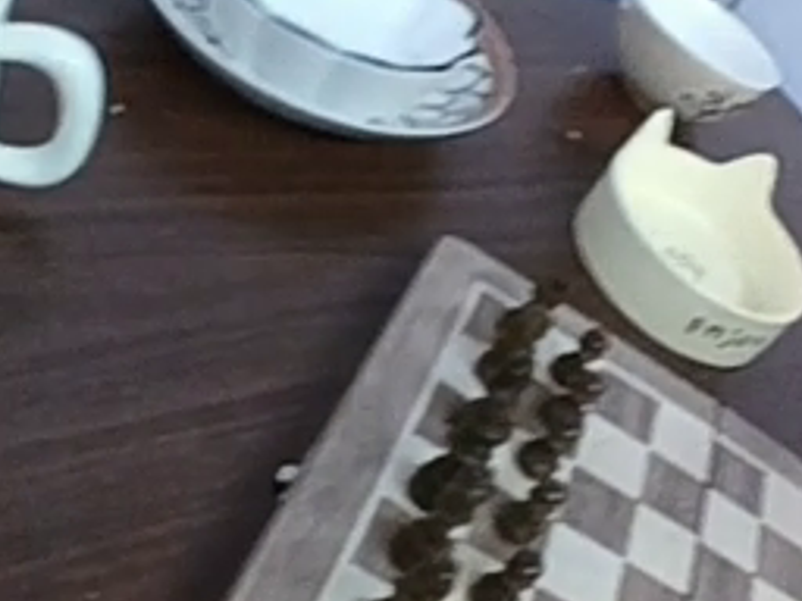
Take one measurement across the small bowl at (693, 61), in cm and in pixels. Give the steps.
Real span ≈ 10.1 cm
Edges: (618, 15), (755, 98)
Span in pixels = sqrt((755 - 618)^2 + (98 - 15)^2) = 160 px
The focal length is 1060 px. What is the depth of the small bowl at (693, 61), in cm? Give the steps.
Depth = focal length * real span / span in pixels = 1060 * 10.1 / 160 = 66.9 cm
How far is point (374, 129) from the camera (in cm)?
45.5
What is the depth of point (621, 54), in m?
0.66
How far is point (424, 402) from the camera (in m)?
0.38
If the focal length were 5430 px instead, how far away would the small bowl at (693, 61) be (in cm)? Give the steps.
Depth = focal length * real span / span in pixels = 5430 * 10.1 / 160 = 342.8 cm
